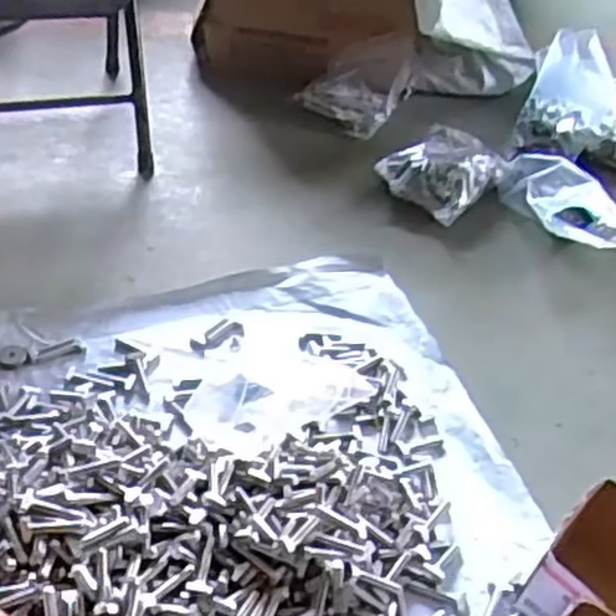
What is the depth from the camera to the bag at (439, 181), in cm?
121.5
